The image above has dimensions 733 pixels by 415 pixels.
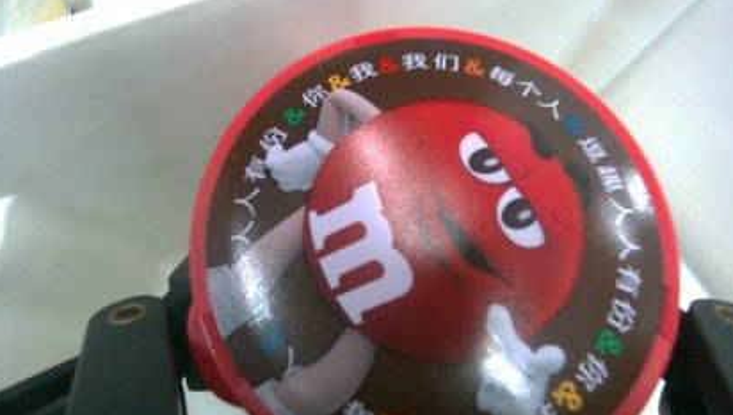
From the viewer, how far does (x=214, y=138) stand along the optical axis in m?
0.083

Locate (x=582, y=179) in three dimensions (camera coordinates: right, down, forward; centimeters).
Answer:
(2.7, -0.4, 4.9)

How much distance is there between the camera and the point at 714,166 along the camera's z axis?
0.360 ft

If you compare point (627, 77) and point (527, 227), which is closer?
point (527, 227)

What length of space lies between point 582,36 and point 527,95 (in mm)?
82

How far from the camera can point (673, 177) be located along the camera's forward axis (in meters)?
0.121

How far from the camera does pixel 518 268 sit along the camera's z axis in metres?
0.045

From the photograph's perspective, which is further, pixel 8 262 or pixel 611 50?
pixel 611 50

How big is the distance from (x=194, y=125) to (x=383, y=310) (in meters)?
0.057

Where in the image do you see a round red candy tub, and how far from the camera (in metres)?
[434, 228], 0.047 metres

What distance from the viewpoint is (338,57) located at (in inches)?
2.15

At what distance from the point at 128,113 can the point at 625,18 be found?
0.124 m

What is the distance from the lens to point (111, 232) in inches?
3.68

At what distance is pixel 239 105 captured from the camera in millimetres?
78

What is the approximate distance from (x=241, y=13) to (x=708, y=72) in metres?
0.119

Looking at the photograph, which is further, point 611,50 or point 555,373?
point 611,50

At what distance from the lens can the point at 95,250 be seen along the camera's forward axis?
0.092m

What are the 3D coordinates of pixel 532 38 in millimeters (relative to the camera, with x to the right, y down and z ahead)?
(47, -47, 108)
